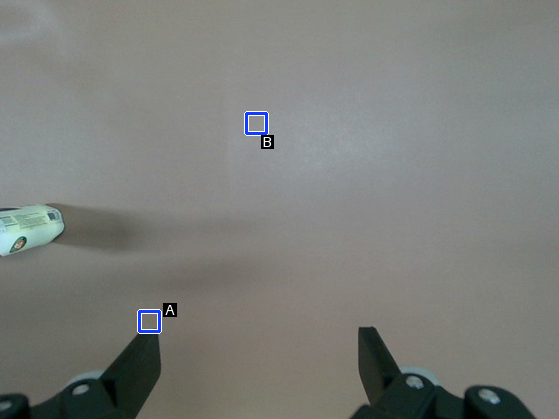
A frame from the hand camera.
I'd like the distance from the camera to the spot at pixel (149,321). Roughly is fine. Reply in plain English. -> Close to 65 cm.
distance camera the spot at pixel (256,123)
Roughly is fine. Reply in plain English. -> It's 61 cm away.
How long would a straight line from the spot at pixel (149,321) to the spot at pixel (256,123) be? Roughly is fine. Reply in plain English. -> That's roughly 43 cm.
